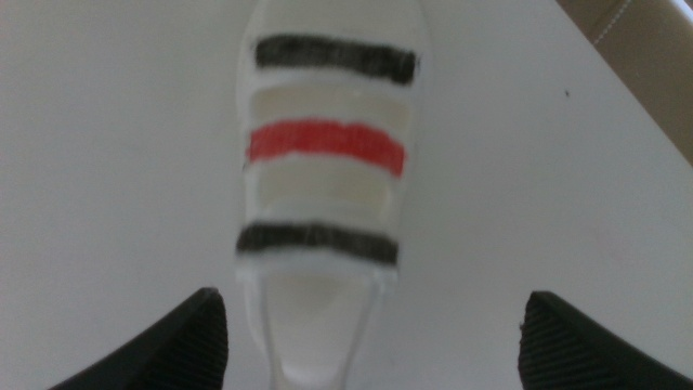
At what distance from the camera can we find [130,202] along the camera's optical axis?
0.555ft

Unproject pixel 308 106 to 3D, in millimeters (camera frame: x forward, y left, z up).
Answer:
(121, 8, 22)

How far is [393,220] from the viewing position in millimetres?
169

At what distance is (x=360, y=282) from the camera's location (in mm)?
145

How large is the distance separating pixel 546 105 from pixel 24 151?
0.571ft

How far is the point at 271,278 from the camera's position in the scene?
139 millimetres

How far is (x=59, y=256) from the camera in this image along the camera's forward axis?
0.174 m

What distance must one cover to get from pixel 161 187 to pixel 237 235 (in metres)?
0.030

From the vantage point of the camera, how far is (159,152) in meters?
0.165

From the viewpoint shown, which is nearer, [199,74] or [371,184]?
[371,184]

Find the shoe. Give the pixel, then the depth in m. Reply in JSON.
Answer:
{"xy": [326, 174], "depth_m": 0.118}

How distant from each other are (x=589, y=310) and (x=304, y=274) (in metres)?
0.111

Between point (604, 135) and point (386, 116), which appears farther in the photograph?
point (604, 135)

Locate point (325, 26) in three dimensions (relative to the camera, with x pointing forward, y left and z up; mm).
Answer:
(123, 3, 43)

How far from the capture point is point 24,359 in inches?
7.26

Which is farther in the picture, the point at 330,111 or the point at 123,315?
the point at 123,315

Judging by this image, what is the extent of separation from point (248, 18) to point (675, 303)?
17.9cm

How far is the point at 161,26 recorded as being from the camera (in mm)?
156
